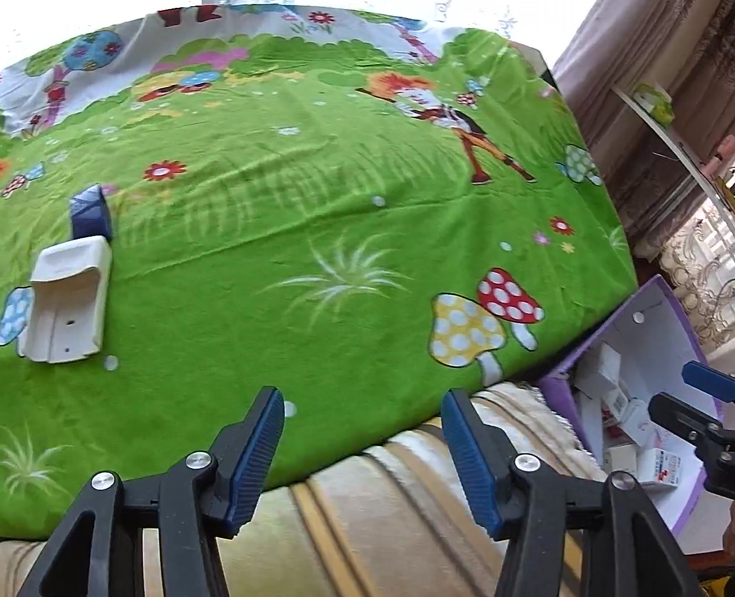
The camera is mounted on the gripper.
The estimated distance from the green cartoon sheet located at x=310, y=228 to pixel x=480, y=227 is 5.9 inches.
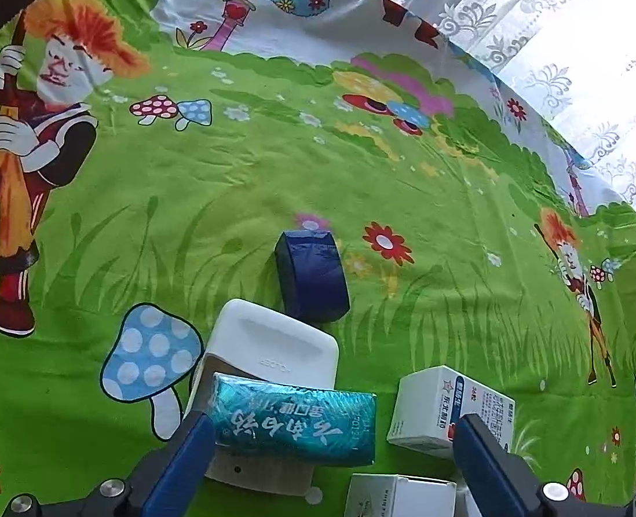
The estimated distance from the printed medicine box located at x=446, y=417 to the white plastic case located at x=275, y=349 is 3.6 inches.
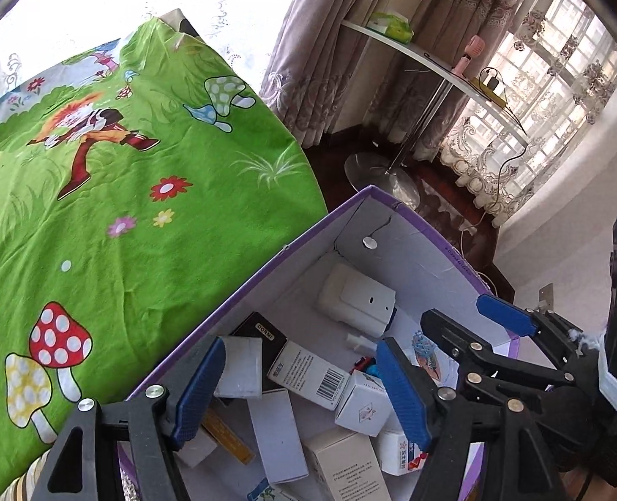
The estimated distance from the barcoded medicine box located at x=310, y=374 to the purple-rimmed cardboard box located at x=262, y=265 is 4.2 inches.
